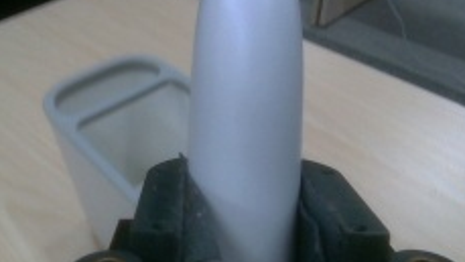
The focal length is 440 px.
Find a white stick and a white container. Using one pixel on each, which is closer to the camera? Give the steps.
White stick: at (248, 51), depth ≈ 8.7 cm
White container: at (116, 108), depth ≈ 24.7 cm
Compare the depths: 8.7 < 24.7
Answer: white stick
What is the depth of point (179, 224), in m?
0.074
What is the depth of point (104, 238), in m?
0.292
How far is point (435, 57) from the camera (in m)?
1.587
